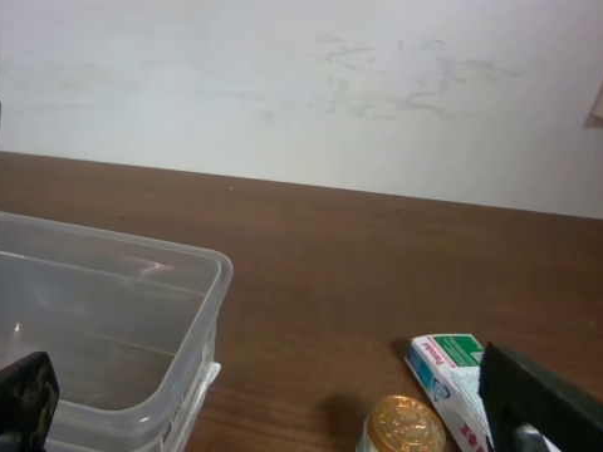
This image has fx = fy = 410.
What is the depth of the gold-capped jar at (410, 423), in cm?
23.0
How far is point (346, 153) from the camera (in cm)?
60.4
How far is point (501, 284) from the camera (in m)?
0.436
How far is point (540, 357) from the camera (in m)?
0.344
